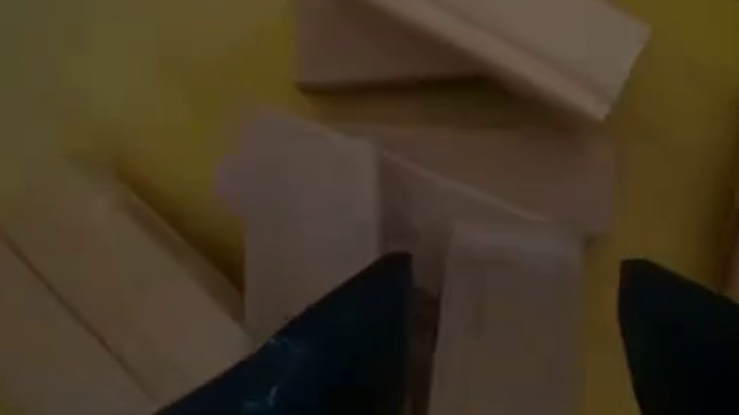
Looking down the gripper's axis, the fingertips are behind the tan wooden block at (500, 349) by 2 centimetres.
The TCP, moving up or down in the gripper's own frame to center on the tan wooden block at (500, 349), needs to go 3 centimetres down.
